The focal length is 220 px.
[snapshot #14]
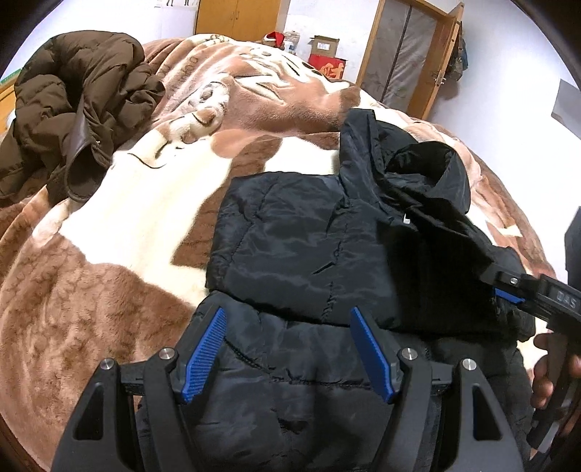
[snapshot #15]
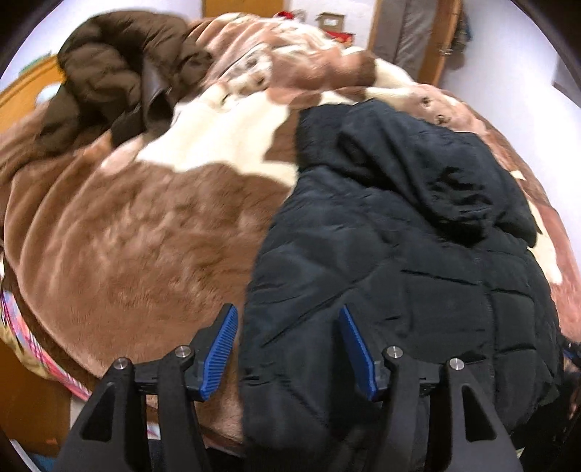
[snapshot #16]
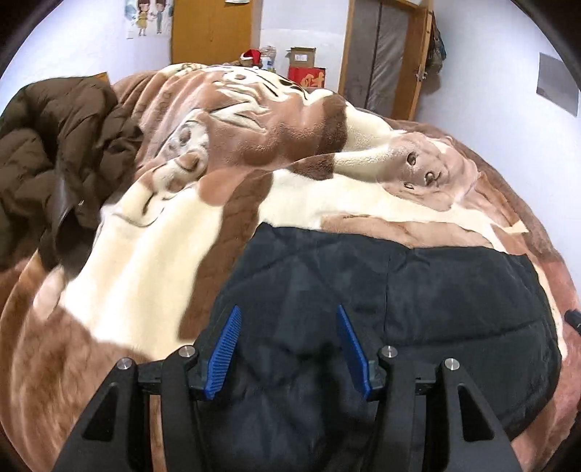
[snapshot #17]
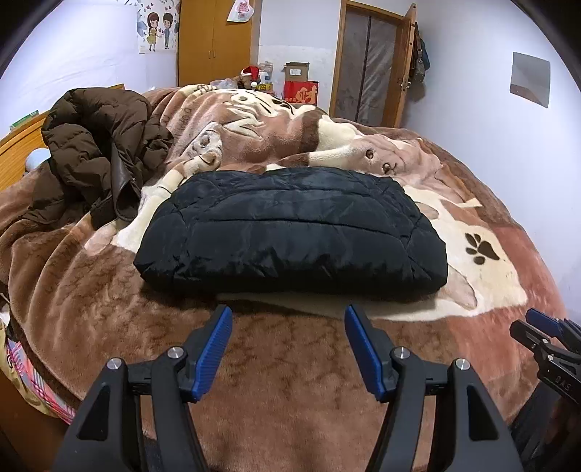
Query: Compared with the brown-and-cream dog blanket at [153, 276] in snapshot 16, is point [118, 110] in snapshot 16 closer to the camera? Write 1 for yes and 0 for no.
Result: 0
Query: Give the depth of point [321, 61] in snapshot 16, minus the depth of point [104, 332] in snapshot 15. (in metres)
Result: 1.623 meters.
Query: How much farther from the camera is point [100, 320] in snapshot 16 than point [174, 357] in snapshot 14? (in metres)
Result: 0.136 meters.
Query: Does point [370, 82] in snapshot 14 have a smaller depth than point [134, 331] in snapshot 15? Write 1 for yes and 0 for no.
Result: 0
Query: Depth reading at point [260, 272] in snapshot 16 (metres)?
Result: Roughly 0.182 meters.
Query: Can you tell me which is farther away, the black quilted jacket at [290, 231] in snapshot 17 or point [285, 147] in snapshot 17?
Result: Point [285, 147] in snapshot 17.
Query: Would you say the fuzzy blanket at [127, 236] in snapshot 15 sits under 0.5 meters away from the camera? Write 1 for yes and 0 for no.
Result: 1
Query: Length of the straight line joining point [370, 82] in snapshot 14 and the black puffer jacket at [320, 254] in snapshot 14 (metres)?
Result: Roughly 2.936 meters.
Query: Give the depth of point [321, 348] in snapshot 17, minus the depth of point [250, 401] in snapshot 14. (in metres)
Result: 0.139 meters.
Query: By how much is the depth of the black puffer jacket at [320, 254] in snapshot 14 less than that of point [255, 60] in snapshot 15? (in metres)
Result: 0.226 meters.
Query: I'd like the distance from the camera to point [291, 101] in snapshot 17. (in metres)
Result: Roughly 2.180 meters.
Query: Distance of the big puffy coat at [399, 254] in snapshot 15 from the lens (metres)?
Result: Roughly 0.192 meters.
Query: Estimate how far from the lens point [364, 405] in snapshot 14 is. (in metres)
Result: Roughly 0.137 meters.
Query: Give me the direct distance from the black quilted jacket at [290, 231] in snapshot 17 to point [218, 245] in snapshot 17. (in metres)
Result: Roughly 0.094 meters.
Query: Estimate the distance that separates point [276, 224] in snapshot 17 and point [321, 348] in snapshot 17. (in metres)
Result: Roughly 0.170 meters.
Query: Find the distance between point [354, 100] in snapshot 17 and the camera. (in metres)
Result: Roughly 2.429 meters.
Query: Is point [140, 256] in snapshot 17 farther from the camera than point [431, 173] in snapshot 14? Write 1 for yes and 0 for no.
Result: 0
